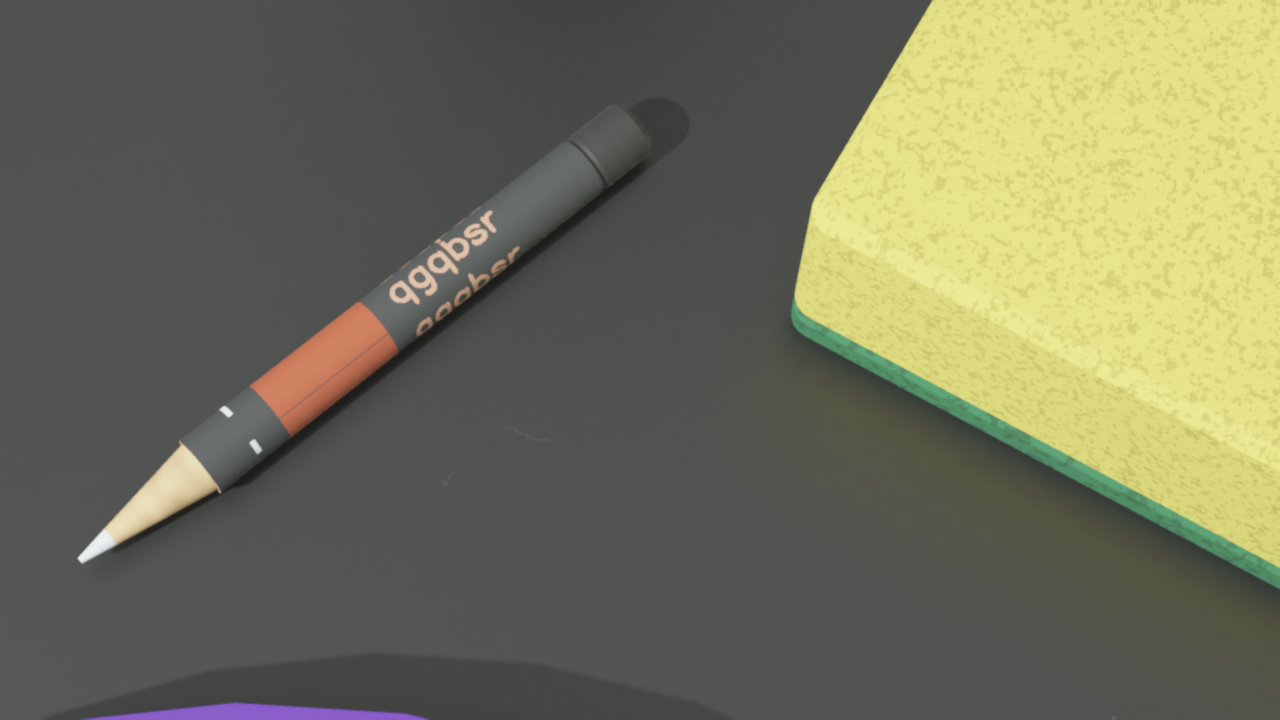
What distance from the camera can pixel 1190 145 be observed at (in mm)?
307

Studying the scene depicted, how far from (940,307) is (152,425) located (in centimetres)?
10.6

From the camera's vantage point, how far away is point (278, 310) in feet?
1.110

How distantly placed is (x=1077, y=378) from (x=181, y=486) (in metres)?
0.115

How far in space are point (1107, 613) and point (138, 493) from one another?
12.7 cm

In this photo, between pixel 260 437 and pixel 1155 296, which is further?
pixel 260 437

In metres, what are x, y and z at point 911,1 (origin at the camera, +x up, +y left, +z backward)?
(0.051, -0.039, -0.356)

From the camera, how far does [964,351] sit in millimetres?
313

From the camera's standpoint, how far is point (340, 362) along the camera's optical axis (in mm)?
327

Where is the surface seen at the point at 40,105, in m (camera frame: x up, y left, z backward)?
(0.036, 0.084, -0.348)

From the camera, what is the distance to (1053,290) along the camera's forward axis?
30.0 centimetres

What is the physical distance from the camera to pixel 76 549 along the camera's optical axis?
0.326m

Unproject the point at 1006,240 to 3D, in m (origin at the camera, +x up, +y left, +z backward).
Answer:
(0.014, -0.044, -0.302)

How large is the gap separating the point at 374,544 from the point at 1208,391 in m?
0.109

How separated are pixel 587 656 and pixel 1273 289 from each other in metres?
0.098

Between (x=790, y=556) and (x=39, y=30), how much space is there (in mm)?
130

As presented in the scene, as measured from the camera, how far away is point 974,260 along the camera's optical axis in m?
0.301

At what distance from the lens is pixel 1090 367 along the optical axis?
0.298m

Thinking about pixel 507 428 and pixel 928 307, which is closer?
pixel 928 307

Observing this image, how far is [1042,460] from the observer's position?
33.1cm
